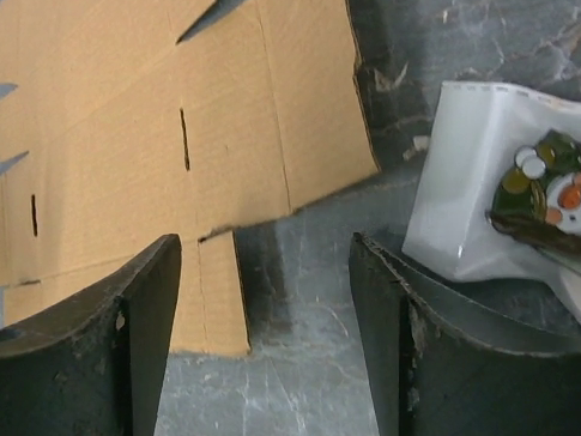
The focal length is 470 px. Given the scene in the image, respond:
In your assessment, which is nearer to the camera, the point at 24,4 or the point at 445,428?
the point at 445,428

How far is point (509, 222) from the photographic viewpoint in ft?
0.381

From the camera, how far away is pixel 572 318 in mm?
118

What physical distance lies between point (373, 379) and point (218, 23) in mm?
154

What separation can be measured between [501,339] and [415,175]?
76 mm

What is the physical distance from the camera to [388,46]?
0.147 m

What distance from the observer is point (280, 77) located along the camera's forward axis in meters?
0.169

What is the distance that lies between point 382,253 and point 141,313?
6.5 centimetres

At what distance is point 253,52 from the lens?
0.600ft

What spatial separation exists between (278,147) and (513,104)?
8.5 centimetres

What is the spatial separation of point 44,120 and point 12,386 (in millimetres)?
299

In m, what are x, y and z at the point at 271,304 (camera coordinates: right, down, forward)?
(-0.008, 0.033, 0.181)

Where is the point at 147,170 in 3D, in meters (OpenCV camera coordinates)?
(-0.072, -0.024, 0.232)

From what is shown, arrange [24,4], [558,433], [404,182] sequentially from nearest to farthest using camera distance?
[558,433] → [404,182] → [24,4]

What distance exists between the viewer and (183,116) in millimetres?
213

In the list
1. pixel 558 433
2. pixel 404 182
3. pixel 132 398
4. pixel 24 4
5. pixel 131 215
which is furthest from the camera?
pixel 24 4

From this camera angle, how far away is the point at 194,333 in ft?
0.653

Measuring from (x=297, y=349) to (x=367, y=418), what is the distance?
33mm

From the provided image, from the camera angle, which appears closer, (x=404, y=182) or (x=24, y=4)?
(x=404, y=182)

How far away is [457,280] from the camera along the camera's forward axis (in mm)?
132

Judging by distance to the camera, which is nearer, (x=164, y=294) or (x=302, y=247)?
(x=164, y=294)

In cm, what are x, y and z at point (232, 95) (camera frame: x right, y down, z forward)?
(-2.4, -5.1, 19.1)

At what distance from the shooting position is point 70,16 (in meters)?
0.274
